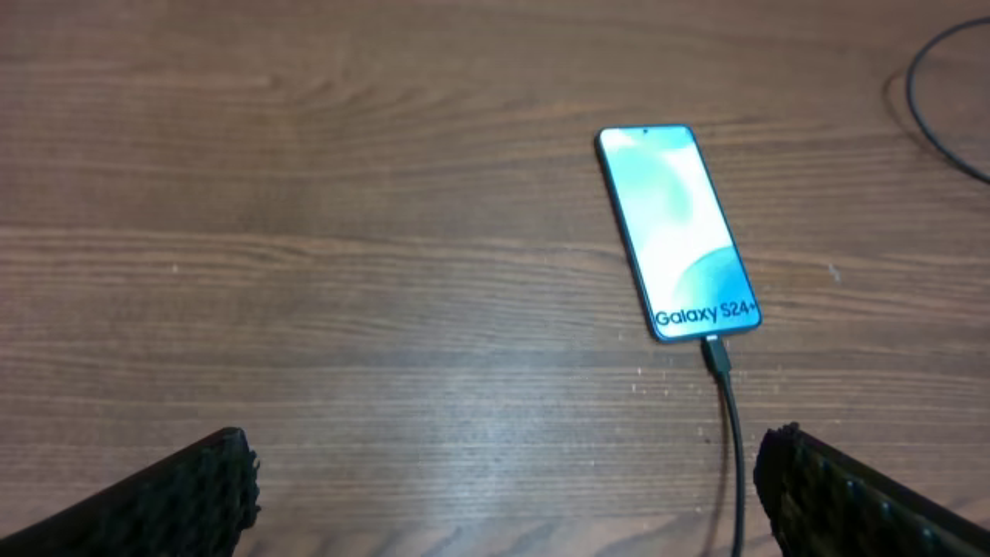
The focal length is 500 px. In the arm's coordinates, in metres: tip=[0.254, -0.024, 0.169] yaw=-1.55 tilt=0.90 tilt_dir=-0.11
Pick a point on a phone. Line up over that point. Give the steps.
Phone: pixel (696, 291)
Spot straight below the gripper: (435, 491)
Error right in the image ≈ 0.156 m
Error up in the image ≈ 0.118 m
Image right, in the arm's axes = (cos(yaw), sin(yaw)) = (cos(-1.55), sin(-1.55)) = (0.021, -1.000)
Image up, in the arm's axes = (-sin(yaw), cos(yaw)) = (1.000, 0.021)
Move = error right · image right + error up · image up = 0.156 · (0.021, -1.000) + 0.118 · (1.000, 0.021) = (0.121, -0.154) m
Target = tip + move = (0.254, -0.024) + (0.121, -0.154) = (0.375, -0.178) m
Distance to move = √(0.121² + (-0.154)²) = 0.196 m
Lined up before the move (within 0.02 m)? 0.196 ≥ 0.02, so no
